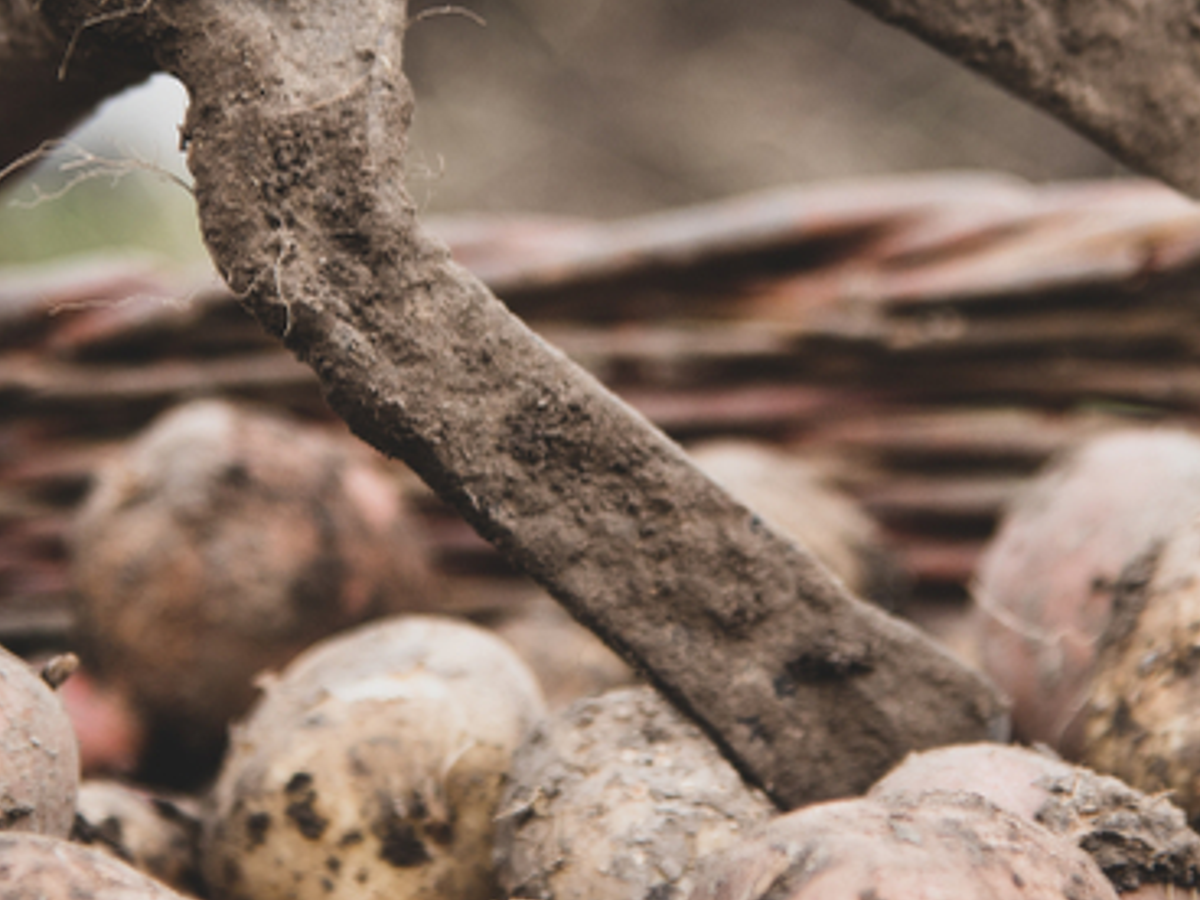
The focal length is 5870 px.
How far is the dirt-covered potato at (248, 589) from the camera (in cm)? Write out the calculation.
Endpoints: (84, 669), (374, 454)
True size: about 5.5 cm
Size in pixels = sqrt((374 - 84)^2 + (669 - 454)^2) = 361 px
Distance = focal length * true size / size in pixels = 5870 * 5.5 / 361 = 89.4 cm
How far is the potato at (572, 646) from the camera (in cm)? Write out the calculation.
Endpoints: (527, 599), (604, 693)
True size: about 1.9 cm
Size in pixels = sqrt((604 - 527)^2 + (693 - 599)^2) = 122 px
Distance = focal length * true size / size in pixels = 5870 * 1.9 / 122 = 91.4 cm
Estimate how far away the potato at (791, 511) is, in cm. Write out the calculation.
Endpoints: (694, 445), (886, 599)
True size: about 3.8 cm
Size in pixels = sqrt((886 - 694)^2 + (599 - 445)^2) = 246 px
Distance = focal length * true size / size in pixels = 5870 * 3.8 / 246 = 90.7 cm
